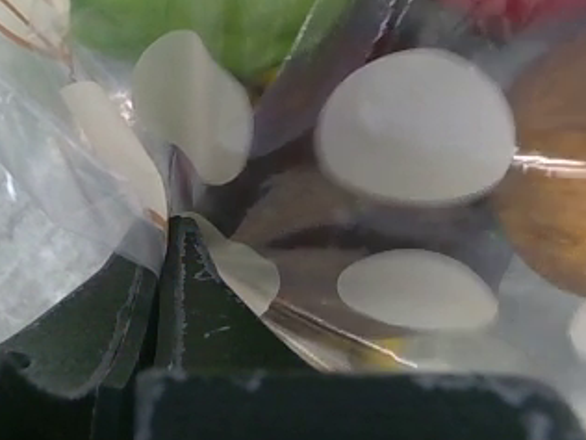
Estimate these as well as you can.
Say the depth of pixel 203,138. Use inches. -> 5.6 inches, roughly.
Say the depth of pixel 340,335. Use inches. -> 6.4 inches, roughly.
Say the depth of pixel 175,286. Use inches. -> 4.1 inches, roughly.
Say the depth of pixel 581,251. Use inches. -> 5.9 inches, roughly.
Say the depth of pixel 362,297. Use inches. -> 6.1 inches, roughly.
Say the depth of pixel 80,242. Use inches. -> 8.7 inches, roughly.
